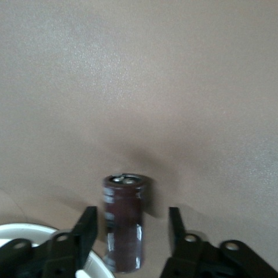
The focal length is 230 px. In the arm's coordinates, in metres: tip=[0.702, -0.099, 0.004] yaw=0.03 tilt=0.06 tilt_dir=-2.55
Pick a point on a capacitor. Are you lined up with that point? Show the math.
Capacitor: pixel (124, 243)
Spot straight below the gripper: (132, 226)
Offset right in the picture ≈ -0.003 m
Offset up in the picture ≈ -0.004 m
Picture right, in the arm's axes = (cos(yaw), sin(yaw)) = (cos(0.03), sin(0.03)) = (1.000, 0.030)
Picture up, in the arm's axes = (-sin(yaw), cos(yaw)) = (-0.030, 1.000)
Move = offset right × picture right + offset up × picture up = -0.003 × (1.000, 0.030) + (-0.004) × (-0.030, 1.000) = (-0.003, -0.004) m
Goal = tip + move = (0.702, -0.099) + (-0.003, -0.004) = (0.699, -0.103) m
Length of the move = √((-0.003)² + (-0.004)²) = 0.005 m
Lined up (within 0.02 m)? 0.005 < 0.02, so yes
